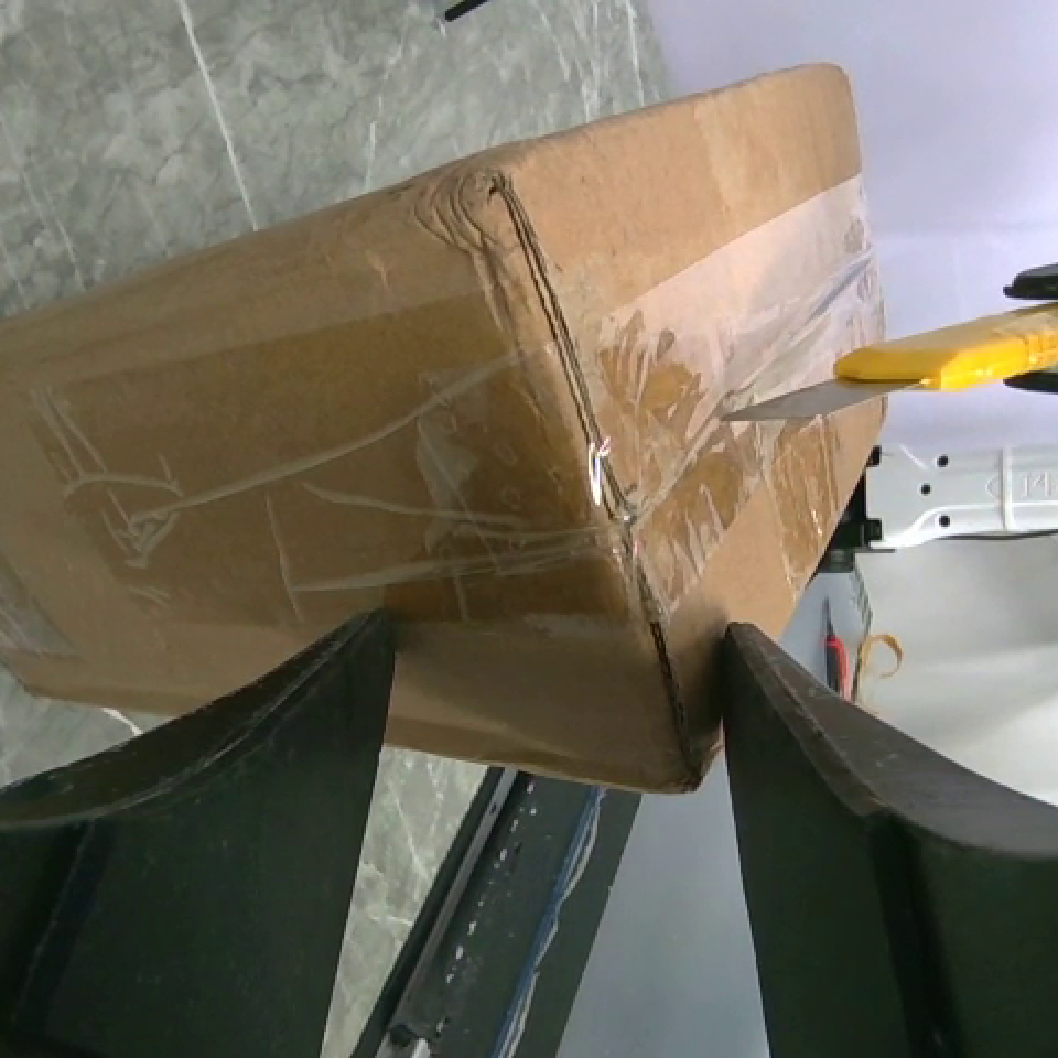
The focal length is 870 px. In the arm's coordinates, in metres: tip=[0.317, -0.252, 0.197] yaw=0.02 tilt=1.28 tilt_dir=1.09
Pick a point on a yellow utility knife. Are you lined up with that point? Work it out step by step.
Yellow utility knife: at (1001, 347)
Where the gripper would land if it went straight down: (551, 636)
Offset right in the image ≈ 0.043 m
Offset up in the image ≈ 0.054 m
Image right, in the arm's axes = (cos(yaw), sin(yaw)) = (cos(0.02), sin(0.02)) = (1.000, 0.020)
Image up, in the arm's axes = (-sin(yaw), cos(yaw)) = (-0.020, 1.000)
Move = offset right · image right + offset up · image up = 0.043 · (1.000, 0.020) + 0.054 · (-0.020, 1.000) = (0.042, 0.055) m
New position = tip + move = (0.317, -0.252) + (0.042, 0.055) = (0.359, -0.197) m
Length of the move = √(0.042² + 0.055²) = 0.069 m
Lined up (within 0.02 m)? 0.069 ≥ 0.02, so no
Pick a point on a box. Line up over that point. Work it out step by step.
Box: at (435, 397)
Where the gripper would land if it went straight down: (551, 636)
Offset right in the image ≈ -0.036 m
Offset up in the image ≈ 0.034 m
Image right, in the arm's axes = (cos(yaw), sin(yaw)) = (cos(0.02), sin(0.02)) = (1.000, 0.020)
Image up, in the arm's axes = (-sin(yaw), cos(yaw)) = (-0.020, 1.000)
Move = offset right · image right + offset up · image up = -0.036 · (1.000, 0.020) + 0.034 · (-0.020, 1.000) = (-0.037, 0.033) m
New position = tip + move = (0.317, -0.252) + (-0.037, 0.033) = (0.280, -0.219) m
Length of the move = √((-0.037)² + 0.033²) = 0.050 m
Lined up before the move (within 0.02 m)? 0.050 ≥ 0.02, so no
